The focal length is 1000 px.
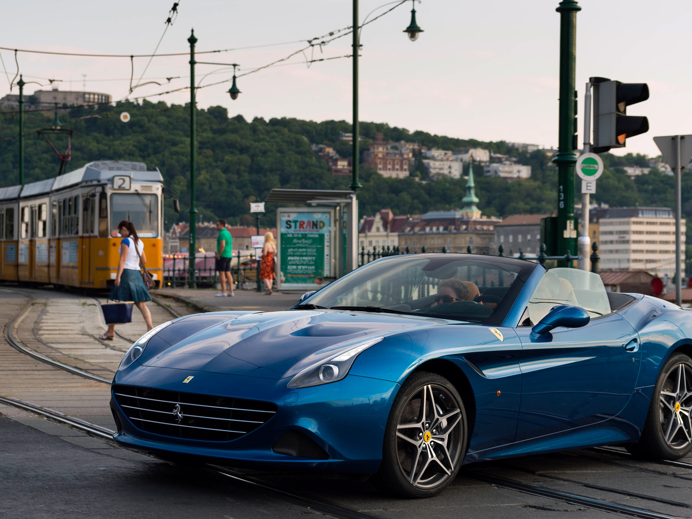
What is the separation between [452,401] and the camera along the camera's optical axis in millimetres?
4799

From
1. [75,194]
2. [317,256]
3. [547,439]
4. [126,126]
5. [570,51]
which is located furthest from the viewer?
[126,126]

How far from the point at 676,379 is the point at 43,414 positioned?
4292mm

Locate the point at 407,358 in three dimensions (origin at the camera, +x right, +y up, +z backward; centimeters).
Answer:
(28, -46, -459)

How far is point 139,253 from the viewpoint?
13.7m

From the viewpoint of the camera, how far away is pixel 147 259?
84.6 ft

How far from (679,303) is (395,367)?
32.1ft

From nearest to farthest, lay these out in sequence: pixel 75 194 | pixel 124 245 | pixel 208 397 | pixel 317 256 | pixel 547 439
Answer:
pixel 208 397 → pixel 547 439 → pixel 124 245 → pixel 317 256 → pixel 75 194

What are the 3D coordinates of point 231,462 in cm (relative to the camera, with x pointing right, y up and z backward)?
(-51, -90, -443)

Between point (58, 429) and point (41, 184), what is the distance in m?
24.5

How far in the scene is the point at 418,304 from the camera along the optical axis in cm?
556

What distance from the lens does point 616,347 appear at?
18.8ft

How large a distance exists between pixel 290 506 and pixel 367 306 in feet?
4.97

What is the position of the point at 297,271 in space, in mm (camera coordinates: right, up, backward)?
(-1057, -267, -21699)

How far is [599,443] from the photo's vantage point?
5.65 meters

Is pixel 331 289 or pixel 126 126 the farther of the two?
pixel 126 126

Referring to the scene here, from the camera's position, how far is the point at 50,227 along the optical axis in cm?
2820

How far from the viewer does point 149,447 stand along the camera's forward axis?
4672 mm

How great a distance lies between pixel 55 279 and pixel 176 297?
726 cm

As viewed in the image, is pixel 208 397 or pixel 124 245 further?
pixel 124 245

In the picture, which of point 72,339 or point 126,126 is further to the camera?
point 126,126

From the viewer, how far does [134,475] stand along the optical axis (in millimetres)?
5016

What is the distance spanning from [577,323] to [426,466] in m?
1.16
